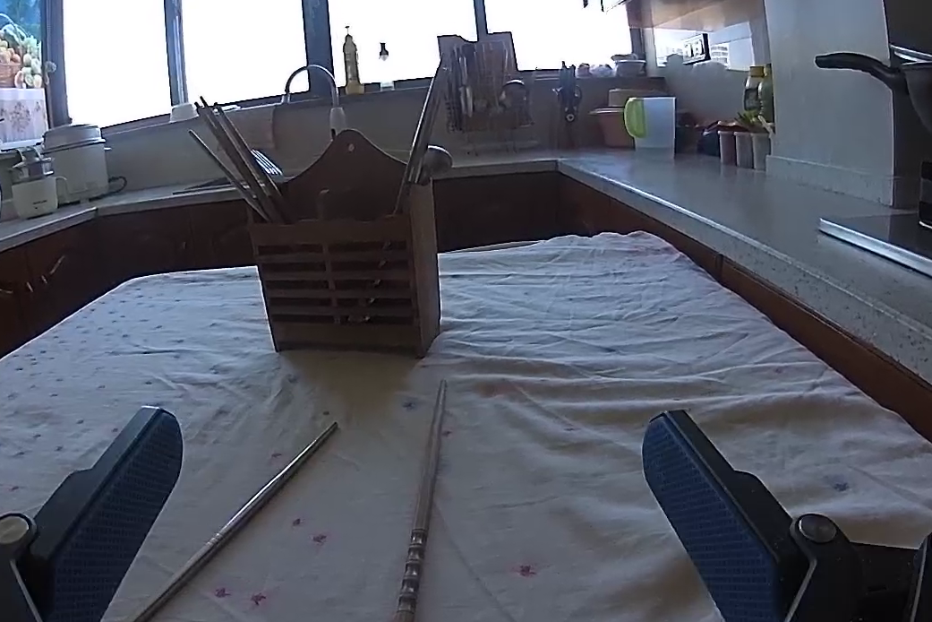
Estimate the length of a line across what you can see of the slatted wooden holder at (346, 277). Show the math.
Physical size ≈ 18.9 cm
Edges: (336, 137), (350, 349)
Size in pixels = √((350 − 336)² + (349 − 137)²) = 212 px
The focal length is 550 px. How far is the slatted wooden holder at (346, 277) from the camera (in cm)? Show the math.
Distance = focal length × physical size ÷ size in pixels = 550 × 18.9 ÷ 212 = 49.0 cm
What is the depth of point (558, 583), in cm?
19.4
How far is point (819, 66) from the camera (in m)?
0.599
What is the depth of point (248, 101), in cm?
219.6
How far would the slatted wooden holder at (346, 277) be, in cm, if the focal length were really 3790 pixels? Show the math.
Distance = focal length × physical size ÷ size in pixels = 3790 × 18.9 ÷ 212 = 337.9 cm
